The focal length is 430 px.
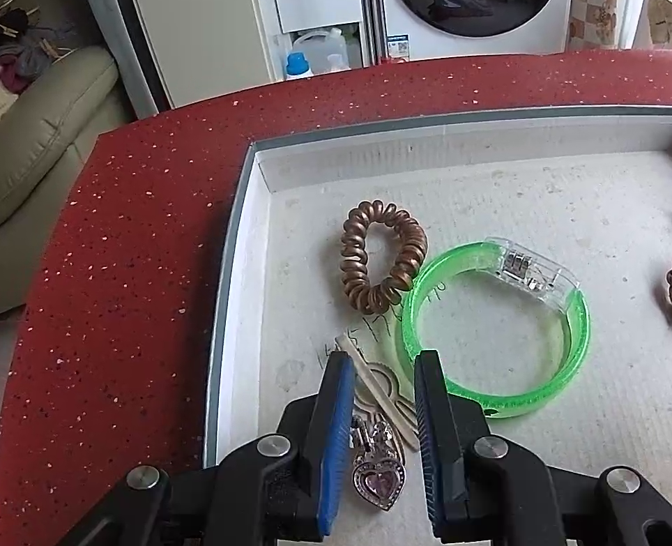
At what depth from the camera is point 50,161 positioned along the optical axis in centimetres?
62.9

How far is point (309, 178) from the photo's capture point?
0.23m

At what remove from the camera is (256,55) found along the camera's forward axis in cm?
84.3

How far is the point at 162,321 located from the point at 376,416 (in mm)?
120

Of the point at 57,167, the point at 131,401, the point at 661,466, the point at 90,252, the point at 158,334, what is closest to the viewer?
the point at 661,466

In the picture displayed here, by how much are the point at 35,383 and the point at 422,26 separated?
119.6 cm

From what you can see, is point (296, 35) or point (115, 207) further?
point (296, 35)

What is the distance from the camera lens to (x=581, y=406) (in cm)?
13.9

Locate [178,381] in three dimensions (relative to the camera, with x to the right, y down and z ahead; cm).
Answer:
(-7.2, 4.9, 18.3)

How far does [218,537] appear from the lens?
0.06 m

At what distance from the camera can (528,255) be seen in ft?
0.54

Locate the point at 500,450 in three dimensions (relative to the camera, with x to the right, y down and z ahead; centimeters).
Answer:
(3.1, 3.5, 7.5)

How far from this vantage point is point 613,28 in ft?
3.27

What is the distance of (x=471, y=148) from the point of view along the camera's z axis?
0.727ft

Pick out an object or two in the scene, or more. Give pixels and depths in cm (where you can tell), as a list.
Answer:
- green bracelet (583,322)
- silver heart pendant (379,482): 13.4 cm
- grey tray (235,266): 17.8 cm
- bronze spiral tie (351,259)
- beige hair clip (381,392): 15.6 cm

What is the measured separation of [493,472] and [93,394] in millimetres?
192

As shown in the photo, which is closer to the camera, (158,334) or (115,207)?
(158,334)

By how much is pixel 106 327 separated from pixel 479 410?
0.650 feet
